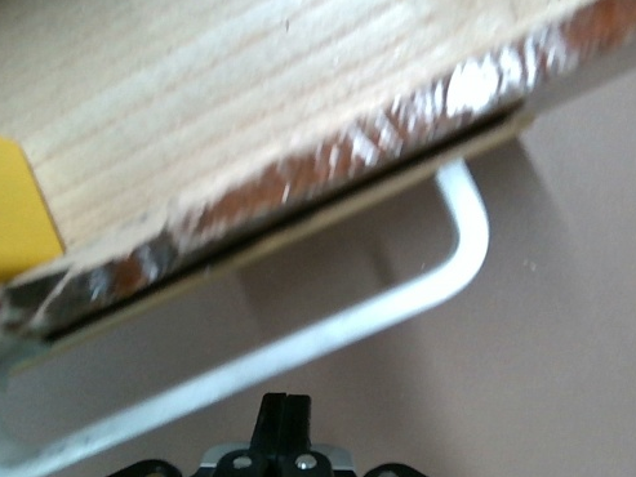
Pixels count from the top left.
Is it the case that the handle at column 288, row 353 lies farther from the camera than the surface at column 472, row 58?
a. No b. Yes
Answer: b.
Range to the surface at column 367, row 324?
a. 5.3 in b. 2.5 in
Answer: a.
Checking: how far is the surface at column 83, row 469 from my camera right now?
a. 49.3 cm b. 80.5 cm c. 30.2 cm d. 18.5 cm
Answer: c.
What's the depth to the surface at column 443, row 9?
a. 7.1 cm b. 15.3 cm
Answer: b.
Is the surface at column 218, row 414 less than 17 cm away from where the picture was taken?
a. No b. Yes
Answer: a.
